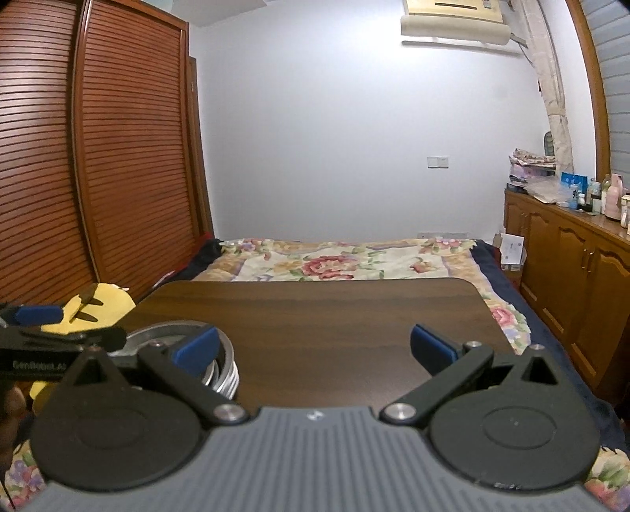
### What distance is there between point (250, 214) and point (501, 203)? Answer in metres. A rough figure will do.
Somewhere around 2.1 m.

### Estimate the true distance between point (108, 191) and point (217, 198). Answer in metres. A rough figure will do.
approx 1.6 m

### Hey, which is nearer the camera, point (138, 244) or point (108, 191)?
Closer: point (108, 191)

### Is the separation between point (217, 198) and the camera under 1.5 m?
nope

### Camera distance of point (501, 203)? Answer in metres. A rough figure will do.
It's 1.9 m away.

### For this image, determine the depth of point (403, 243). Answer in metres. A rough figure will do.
Estimated at 1.5 m.

